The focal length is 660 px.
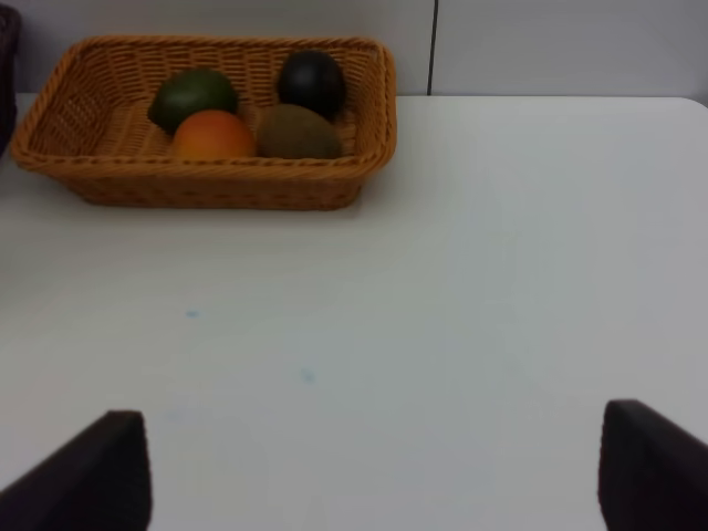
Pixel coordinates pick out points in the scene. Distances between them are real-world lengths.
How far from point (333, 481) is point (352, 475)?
11mm

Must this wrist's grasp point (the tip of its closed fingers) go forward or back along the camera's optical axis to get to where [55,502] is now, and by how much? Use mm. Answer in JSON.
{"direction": "back", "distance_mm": 25}

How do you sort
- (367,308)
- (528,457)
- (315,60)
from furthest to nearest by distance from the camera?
(315,60) → (367,308) → (528,457)

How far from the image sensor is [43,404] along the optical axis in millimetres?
388

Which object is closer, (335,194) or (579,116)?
(335,194)

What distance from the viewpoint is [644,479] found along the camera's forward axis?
112 mm

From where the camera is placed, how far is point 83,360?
0.410 metres

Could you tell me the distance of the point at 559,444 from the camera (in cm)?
36.6

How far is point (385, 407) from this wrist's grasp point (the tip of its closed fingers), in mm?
268

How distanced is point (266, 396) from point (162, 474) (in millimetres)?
69

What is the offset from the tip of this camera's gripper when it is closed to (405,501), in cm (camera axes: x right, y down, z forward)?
(2.3, 8.8, 22.5)

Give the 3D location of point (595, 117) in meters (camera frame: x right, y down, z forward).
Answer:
(0.212, -0.133, 0.586)

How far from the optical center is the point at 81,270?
1.518ft

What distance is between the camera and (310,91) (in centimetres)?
52.8

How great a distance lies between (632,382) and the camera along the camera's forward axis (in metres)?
0.394

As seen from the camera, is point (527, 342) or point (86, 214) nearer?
point (527, 342)

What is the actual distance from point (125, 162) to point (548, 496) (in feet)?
1.095

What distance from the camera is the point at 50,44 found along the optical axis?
0.597m

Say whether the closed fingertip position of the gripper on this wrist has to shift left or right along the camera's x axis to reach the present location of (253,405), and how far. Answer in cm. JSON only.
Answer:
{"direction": "left", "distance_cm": 6.1}

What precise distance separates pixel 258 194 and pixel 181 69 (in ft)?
0.559

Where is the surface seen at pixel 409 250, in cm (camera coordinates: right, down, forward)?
(4.1, -1.4, 47.3)

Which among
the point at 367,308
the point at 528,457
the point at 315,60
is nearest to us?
the point at 528,457

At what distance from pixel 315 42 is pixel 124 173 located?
210mm

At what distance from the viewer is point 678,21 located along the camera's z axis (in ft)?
1.836

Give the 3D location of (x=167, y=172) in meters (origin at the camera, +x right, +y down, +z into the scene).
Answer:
(-0.123, -0.065, 0.446)

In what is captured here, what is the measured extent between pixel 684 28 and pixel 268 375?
453 millimetres
